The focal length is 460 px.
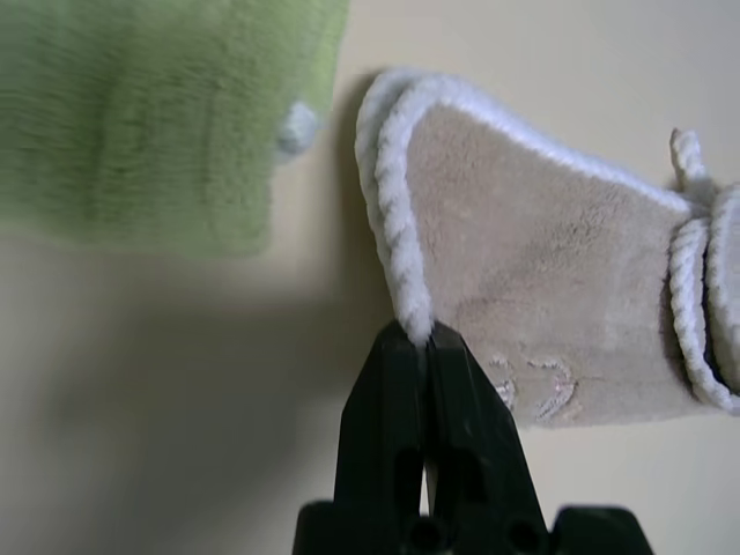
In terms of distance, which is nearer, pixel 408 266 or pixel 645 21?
pixel 408 266

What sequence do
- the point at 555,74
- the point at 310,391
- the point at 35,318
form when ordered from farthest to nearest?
the point at 555,74 → the point at 310,391 → the point at 35,318

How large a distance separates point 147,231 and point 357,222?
68mm

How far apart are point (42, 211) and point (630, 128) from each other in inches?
10.99

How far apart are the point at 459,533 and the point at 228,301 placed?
98mm

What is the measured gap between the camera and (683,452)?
280 mm

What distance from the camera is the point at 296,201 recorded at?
0.492 feet

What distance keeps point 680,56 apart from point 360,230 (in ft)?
0.89

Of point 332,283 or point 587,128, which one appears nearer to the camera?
point 332,283

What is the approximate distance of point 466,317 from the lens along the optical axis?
146 millimetres

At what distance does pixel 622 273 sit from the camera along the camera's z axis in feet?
0.61

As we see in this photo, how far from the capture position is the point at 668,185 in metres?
0.28

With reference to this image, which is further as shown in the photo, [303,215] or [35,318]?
[303,215]

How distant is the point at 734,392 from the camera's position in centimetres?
23.1

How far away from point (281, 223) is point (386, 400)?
0.271ft

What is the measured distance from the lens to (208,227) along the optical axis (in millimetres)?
132

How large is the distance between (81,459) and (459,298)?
11.4 cm

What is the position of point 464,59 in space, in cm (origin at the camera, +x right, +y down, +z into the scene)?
(4.0, -9.3, 19.0)

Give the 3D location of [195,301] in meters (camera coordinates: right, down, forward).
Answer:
(-0.050, 0.006, 0.133)

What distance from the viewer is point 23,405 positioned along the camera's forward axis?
4.38 inches

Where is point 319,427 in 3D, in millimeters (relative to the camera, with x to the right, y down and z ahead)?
(-17, 49, 152)

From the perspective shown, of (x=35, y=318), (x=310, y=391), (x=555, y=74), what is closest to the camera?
(x=35, y=318)

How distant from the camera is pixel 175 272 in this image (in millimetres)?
130
